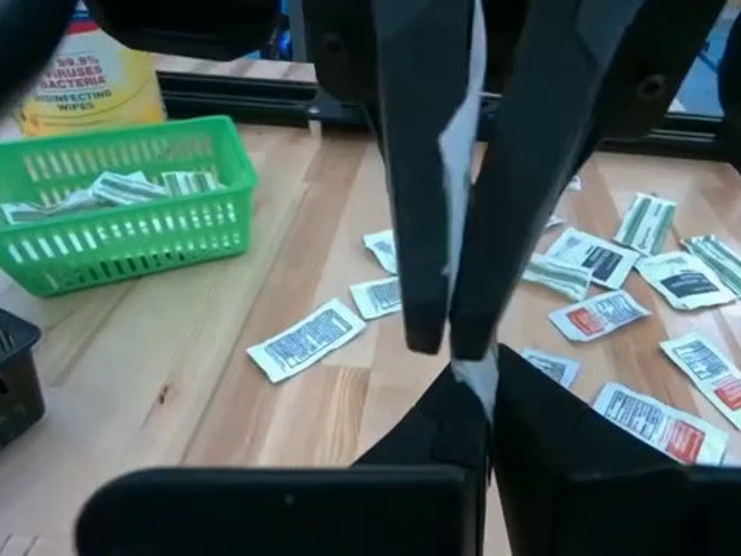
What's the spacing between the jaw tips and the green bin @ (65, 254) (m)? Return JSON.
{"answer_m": 0.288}
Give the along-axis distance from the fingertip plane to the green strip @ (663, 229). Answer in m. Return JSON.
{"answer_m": 0.294}
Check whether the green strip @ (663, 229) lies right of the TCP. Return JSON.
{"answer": true}
